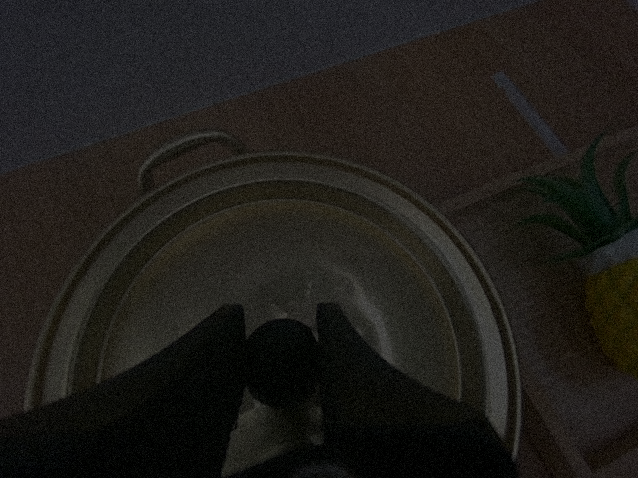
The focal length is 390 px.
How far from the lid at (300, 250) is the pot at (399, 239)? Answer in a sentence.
The actual distance between the pot at (399, 239) and the lid at (300, 250) is close to 0.043 m.
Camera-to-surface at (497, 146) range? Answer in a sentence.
In this image, the depth of the surface at (497, 146) is roughly 0.282 m.
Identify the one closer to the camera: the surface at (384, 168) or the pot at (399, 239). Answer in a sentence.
Between the surface at (384, 168) and the pot at (399, 239), the one that comes first in depth is the pot at (399, 239).
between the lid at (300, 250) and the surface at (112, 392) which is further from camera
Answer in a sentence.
Of the two, the lid at (300, 250) and the surface at (112, 392), the farther is the lid at (300, 250).
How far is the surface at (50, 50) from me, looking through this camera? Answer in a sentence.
From where the picture was taken, the surface at (50, 50) is about 0.210 m away.
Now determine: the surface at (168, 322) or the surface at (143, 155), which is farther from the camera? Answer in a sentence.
Seen from the camera, of the surface at (168, 322) and the surface at (143, 155) the further one is the surface at (143, 155).
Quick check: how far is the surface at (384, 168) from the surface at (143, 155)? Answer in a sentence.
The straight-line distance between the surface at (384, 168) and the surface at (143, 155) is 0.170 m.
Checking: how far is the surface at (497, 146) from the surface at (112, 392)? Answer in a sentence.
distance from the surface at (497, 146) to the surface at (112, 392) is roughly 0.285 m
